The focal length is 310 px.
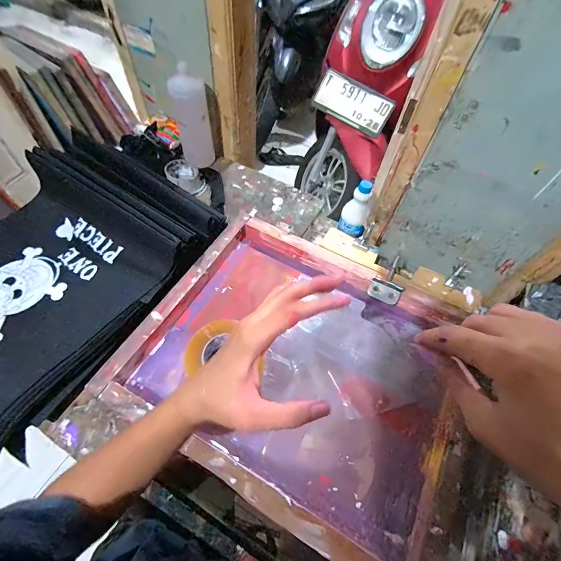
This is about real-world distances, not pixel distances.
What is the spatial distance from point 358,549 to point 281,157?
5.894 feet

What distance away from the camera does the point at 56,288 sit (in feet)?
1.791

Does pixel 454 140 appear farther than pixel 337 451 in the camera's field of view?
Yes

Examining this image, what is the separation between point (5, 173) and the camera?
127.3cm

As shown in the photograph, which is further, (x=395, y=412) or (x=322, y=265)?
(x=322, y=265)

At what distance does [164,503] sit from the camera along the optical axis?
0.442 m

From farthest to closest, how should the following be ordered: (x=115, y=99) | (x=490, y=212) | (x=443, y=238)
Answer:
(x=115, y=99)
(x=443, y=238)
(x=490, y=212)

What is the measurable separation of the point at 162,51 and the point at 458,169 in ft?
2.303

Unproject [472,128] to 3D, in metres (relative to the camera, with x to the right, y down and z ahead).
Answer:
(0.332, -0.263, 0.535)

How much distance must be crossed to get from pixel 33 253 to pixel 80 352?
0.756 ft

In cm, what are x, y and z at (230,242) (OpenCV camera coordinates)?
(-11.0, -8.3, 68.1)

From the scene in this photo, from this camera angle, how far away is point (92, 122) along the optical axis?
142.3cm

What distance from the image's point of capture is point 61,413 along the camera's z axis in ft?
1.608

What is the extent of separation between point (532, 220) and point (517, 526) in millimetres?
513

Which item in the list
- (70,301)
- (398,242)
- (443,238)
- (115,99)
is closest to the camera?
(70,301)

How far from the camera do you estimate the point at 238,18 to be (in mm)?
615

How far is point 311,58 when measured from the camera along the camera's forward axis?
1544 mm

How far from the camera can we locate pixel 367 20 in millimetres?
1015

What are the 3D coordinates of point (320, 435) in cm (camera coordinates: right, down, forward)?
(6.4, 24.9, 49.8)

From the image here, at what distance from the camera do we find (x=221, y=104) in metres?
0.744

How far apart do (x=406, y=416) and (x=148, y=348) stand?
0.455 m

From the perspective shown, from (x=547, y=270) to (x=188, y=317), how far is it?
759 mm

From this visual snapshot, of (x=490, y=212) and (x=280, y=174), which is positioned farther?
(x=280, y=174)
